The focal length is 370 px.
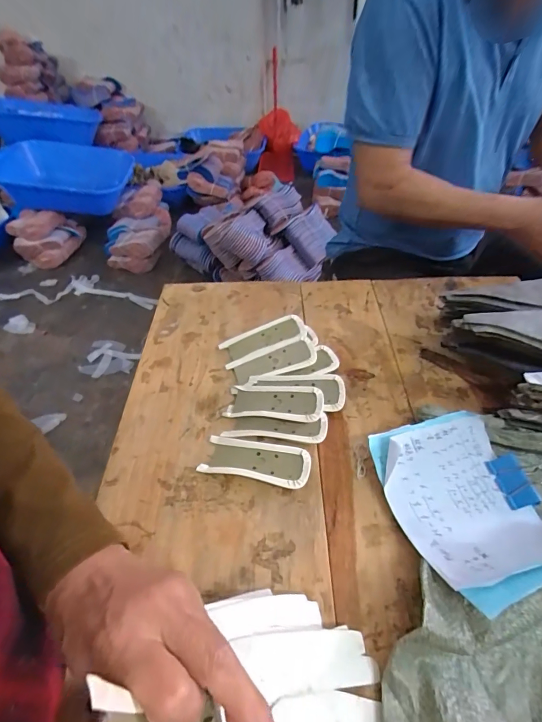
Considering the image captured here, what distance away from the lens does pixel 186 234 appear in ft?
5.95

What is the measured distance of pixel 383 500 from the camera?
0.38 m

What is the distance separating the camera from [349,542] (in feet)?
1.18

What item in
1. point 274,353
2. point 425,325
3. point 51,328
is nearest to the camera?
point 274,353

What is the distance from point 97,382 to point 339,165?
6.053ft

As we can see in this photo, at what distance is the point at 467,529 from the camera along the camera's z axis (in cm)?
35.5

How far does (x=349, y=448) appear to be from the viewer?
427mm

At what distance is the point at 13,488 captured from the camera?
0.828 ft

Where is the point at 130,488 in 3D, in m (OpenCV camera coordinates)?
(-0.149, 0.135, 0.397)

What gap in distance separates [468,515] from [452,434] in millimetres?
85

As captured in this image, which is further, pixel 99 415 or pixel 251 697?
pixel 99 415

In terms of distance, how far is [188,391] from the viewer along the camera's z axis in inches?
19.04

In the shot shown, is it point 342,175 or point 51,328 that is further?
point 342,175

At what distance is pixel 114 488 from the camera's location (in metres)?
0.40

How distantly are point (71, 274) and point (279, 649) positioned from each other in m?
1.93

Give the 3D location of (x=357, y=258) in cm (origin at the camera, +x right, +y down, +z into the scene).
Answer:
(21.3, -25.2, 92.2)

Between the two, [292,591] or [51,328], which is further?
[51,328]

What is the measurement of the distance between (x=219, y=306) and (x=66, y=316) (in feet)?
4.62

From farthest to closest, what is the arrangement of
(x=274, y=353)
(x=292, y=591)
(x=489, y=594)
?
1. (x=274, y=353)
2. (x=292, y=591)
3. (x=489, y=594)

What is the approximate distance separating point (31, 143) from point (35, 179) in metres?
0.25

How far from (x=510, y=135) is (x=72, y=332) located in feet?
5.37

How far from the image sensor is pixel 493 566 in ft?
1.03

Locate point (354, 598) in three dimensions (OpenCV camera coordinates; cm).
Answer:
(7.4, 20.9, 32.9)
